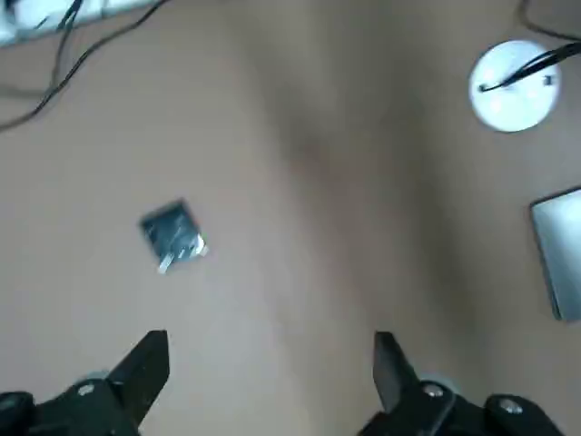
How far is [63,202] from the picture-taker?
1.741 feet

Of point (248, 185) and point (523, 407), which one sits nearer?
point (523, 407)

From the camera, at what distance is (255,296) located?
1.833 ft

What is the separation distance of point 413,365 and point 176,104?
0.565 metres

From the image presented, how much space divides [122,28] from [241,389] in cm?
58.2

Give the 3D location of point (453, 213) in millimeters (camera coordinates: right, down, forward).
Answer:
(264, -16, 574)

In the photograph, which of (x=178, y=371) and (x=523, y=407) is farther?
(x=178, y=371)

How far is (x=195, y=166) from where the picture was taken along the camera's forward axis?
541 mm

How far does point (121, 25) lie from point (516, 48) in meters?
0.607

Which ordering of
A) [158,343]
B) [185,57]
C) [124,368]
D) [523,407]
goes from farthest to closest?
[185,57]
[158,343]
[124,368]
[523,407]

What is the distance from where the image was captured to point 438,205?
0.571 m

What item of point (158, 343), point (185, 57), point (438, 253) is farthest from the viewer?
point (438, 253)

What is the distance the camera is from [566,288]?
1.949ft

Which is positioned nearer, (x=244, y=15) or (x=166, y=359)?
(x=166, y=359)

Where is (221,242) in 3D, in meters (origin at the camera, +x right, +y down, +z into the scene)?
(-0.111, 0.030, 0.550)

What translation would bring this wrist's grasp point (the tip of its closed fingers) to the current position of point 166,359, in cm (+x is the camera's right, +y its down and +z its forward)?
(-4.2, 0.4, -1.5)

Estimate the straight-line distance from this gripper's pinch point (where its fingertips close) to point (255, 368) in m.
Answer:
0.452

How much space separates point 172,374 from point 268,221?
0.287 m

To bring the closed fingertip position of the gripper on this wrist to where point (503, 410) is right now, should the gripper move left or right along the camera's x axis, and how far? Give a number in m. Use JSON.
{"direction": "right", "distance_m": 0.062}

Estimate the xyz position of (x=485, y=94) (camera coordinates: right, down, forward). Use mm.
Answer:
(308, -204, 556)

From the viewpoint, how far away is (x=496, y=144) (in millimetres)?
572

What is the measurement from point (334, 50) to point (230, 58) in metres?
0.160

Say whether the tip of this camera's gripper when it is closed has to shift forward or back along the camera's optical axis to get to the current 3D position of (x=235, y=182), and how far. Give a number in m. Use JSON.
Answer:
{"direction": "forward", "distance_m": 0.388}

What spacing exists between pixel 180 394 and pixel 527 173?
26.51 inches

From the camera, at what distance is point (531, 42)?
0.563m

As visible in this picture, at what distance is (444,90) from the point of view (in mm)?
559

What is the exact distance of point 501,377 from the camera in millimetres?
600
